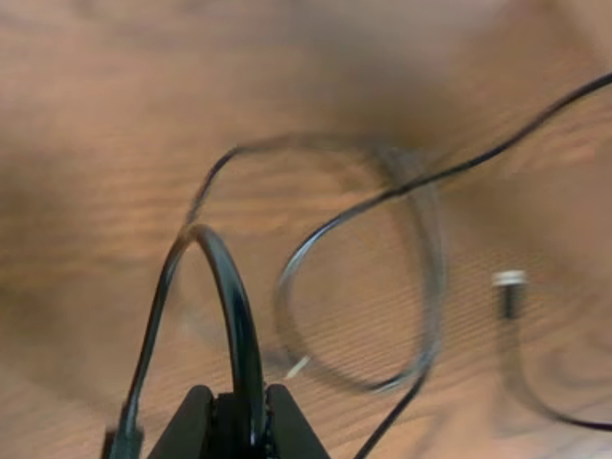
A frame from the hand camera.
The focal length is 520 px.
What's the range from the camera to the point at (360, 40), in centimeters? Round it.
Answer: 60 cm.
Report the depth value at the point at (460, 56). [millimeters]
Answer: 686 mm.
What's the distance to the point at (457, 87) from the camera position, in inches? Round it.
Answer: 26 in.
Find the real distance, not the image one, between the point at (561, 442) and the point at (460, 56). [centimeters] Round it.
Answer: 45 cm.
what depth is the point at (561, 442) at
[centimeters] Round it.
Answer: 48 cm.
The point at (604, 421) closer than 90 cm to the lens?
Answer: Yes.
